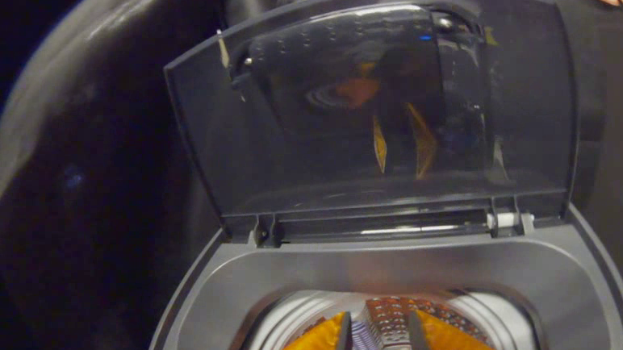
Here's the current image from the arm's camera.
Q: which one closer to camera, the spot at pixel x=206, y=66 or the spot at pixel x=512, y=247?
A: spot at pixel x=512, y=247
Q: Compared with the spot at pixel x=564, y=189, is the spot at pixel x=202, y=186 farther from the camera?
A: yep
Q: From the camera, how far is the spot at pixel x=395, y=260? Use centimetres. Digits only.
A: 17
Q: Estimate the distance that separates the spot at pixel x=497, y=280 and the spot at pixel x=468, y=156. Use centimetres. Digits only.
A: 11
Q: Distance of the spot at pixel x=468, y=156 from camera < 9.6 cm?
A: nope
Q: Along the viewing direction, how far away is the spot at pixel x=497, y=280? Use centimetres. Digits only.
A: 14
